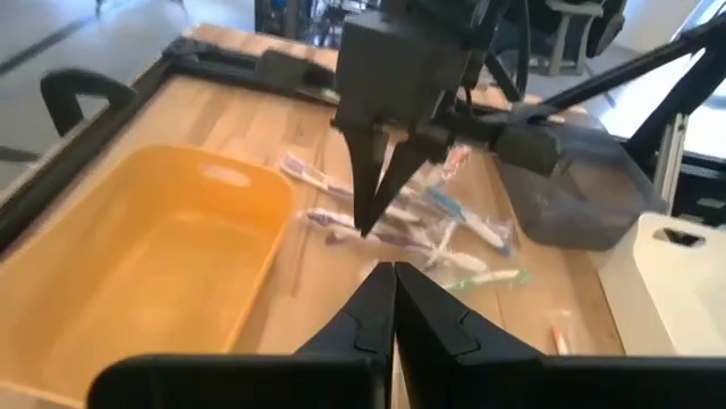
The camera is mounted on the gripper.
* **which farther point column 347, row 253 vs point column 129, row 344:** Point column 347, row 253.
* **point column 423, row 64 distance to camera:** 151 mm.
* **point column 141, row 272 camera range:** 321 mm.
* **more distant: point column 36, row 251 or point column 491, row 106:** Point column 491, row 106.
